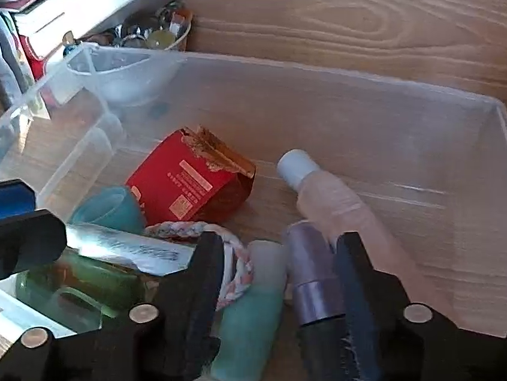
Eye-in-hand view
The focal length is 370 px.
Let's figure out how wide the red carton seen at (192, 178) is. Tell me briefly.
Around 0.058 m across.
Distance, the translucent plastic bin seen at (431, 156) to the red carton seen at (192, 178)? Tell me briefly.
Around 0.134 m.
So how far away from us is the red carton seen at (192, 178) in this picture? Tell me briefly.
Somewhere near 0.193 m.
